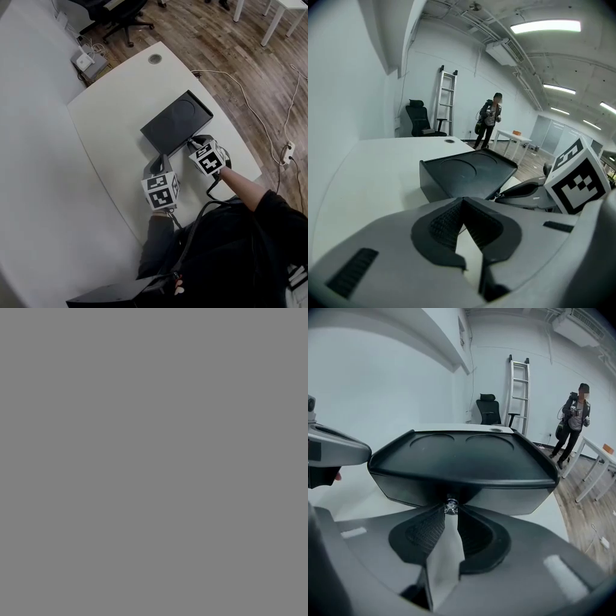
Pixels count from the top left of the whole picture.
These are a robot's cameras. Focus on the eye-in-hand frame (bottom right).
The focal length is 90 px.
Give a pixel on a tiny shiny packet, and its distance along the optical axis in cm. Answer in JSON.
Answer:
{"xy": [452, 505], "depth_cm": 10.9}

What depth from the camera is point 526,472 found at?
3.75 inches

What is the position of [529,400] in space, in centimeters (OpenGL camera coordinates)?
(138.8, 122.0, -142.4)

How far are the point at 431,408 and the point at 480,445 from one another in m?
0.79

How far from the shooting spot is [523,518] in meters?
0.12

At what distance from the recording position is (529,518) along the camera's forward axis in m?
0.12

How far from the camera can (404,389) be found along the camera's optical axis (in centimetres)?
38.8

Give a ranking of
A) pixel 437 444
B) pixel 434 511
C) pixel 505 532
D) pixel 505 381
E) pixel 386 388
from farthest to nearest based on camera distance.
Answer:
1. pixel 505 381
2. pixel 386 388
3. pixel 437 444
4. pixel 434 511
5. pixel 505 532

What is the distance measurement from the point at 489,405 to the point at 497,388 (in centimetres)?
47.3

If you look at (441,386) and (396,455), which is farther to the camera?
(441,386)

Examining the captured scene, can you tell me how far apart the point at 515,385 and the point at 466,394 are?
1.11 metres

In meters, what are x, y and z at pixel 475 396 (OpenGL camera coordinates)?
(0.317, 1.417, -1.723)

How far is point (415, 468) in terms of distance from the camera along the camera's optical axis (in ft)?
0.32

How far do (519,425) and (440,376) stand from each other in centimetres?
194.1

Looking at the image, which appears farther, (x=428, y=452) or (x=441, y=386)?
(x=441, y=386)

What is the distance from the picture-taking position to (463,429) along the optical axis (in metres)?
0.45

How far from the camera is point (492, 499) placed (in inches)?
3.81

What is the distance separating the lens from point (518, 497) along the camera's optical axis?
94mm
